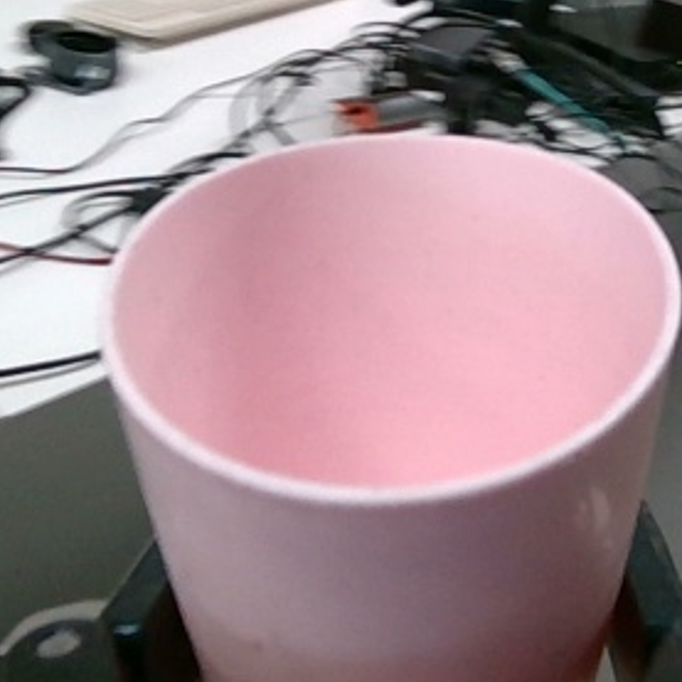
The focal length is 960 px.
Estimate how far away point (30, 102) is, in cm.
86.0
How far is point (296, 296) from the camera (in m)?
0.144
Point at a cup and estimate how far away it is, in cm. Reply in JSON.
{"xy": [395, 437], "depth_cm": 16.2}
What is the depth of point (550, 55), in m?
1.065
